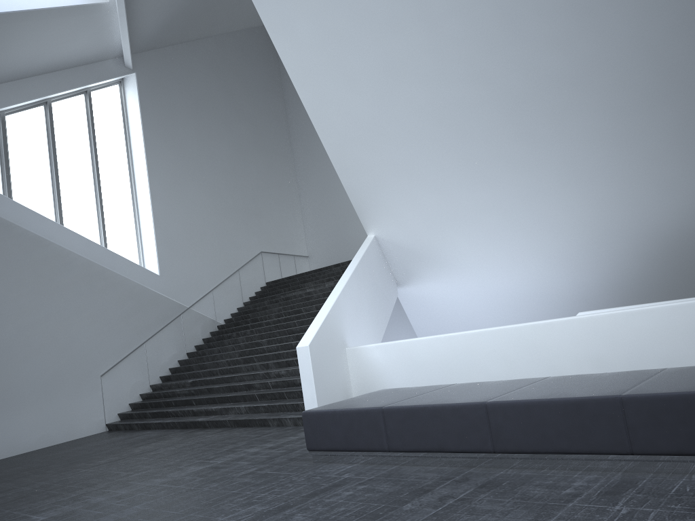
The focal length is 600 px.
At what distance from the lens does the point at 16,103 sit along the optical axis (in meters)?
13.4

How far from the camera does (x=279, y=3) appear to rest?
34.2 ft

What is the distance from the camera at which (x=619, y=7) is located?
7.83m

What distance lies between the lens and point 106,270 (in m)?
14.8

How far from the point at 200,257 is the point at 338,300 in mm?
7937

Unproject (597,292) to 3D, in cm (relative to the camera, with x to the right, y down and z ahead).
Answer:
(540, 70, 1301)

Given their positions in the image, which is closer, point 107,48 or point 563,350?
point 563,350

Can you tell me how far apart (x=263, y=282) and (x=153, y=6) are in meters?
9.29

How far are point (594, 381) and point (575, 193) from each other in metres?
6.21

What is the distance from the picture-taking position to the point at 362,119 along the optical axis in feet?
39.0

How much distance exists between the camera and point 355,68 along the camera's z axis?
35.6 feet

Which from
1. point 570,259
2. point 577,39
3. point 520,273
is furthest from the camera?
point 520,273

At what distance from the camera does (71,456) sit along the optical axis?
10.3 m

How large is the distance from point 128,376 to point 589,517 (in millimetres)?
13085

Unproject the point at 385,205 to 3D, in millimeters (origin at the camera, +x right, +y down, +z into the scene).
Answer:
(889, -1283, 13960)

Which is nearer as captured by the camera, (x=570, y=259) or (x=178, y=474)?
(x=178, y=474)

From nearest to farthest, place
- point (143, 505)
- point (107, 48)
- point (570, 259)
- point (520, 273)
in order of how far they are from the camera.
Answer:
point (143, 505) < point (570, 259) < point (520, 273) < point (107, 48)

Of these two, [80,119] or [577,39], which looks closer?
[577,39]

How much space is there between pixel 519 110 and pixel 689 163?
8.88 feet

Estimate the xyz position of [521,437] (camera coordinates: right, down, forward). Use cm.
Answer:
(145, 148, 500)

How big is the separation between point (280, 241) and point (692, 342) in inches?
652

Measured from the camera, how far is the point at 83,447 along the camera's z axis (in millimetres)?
11391

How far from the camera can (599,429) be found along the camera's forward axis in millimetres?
4587
